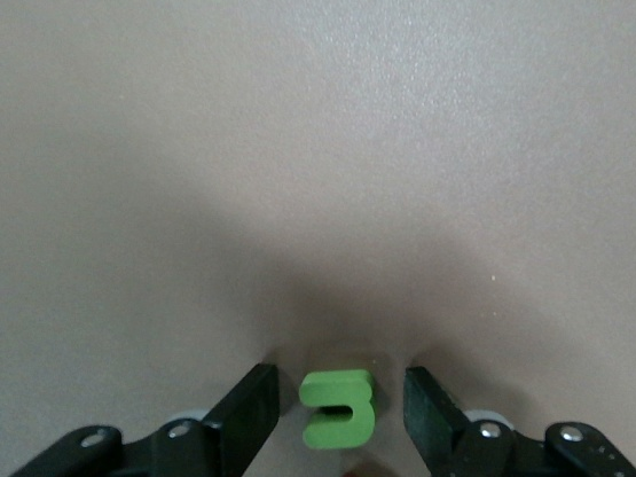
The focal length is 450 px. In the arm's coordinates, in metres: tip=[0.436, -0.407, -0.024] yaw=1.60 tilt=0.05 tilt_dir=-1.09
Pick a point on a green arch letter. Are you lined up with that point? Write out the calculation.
Green arch letter: pixel (337, 408)
Spot straight below the gripper: (342, 383)
Gap right in the picture ≈ 0.000 m
Gap up in the picture ≈ -0.003 m
Picture right, in the arm's axes = (cos(yaw), sin(yaw)) = (cos(1.60), sin(1.60)) = (-0.029, 1.000)
Picture up, in the arm's axes = (-sin(yaw), cos(yaw)) = (-1.000, -0.029)
Move = gap right · picture right + gap up · picture up = 0.000 · (-0.029, 1.000) + (-0.003) · (-1.000, -0.029) = (0.003, 0.000) m
New position = tip + move = (0.436, -0.407) + (0.003, 0.000) = (0.439, -0.407) m
Length of the move = √(0.003² + 0.000²) = 0.003 m
Lined up (within 0.02 m)? 0.003 < 0.02, so yes
